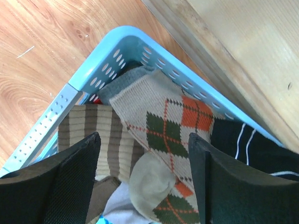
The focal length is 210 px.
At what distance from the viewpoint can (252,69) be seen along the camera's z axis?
243mm

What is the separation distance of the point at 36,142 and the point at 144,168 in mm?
87

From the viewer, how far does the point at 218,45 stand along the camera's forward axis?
0.629 feet

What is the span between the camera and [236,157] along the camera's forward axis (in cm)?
17.5

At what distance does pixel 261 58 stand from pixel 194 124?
135 mm

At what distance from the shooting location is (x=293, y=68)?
0.25 m

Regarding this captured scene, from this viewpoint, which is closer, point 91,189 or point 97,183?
point 91,189

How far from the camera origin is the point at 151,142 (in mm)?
174

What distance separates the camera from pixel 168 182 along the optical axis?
0.18 m

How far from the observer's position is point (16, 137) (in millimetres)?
235

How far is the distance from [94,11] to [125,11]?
0.04m

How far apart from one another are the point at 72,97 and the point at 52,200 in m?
0.09

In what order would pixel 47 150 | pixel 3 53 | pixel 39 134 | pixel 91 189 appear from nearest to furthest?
1. pixel 91 189
2. pixel 39 134
3. pixel 47 150
4. pixel 3 53

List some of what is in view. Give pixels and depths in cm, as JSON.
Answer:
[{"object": "argyle sock", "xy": [163, 124], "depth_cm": 17.4}]

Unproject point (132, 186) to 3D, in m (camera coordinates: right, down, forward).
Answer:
(-0.015, 0.066, 0.183)

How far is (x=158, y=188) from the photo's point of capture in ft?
0.60

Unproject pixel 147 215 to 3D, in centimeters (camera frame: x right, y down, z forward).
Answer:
(-0.2, 9.3, 18.6)

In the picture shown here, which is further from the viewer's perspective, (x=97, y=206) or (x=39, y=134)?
(x=97, y=206)
